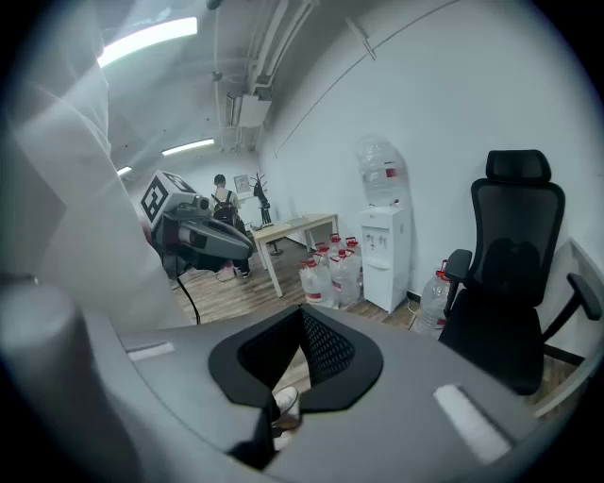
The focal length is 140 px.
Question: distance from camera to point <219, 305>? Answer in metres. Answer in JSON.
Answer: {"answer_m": 1.596}

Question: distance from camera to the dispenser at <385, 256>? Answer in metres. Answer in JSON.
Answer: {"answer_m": 0.942}

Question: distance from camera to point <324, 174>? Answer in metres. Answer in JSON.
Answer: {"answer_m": 1.728}

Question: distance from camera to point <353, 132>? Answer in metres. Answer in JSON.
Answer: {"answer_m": 1.113}

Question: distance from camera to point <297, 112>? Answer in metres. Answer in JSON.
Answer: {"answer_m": 1.759}

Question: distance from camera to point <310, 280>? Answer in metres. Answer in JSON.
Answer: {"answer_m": 1.156}

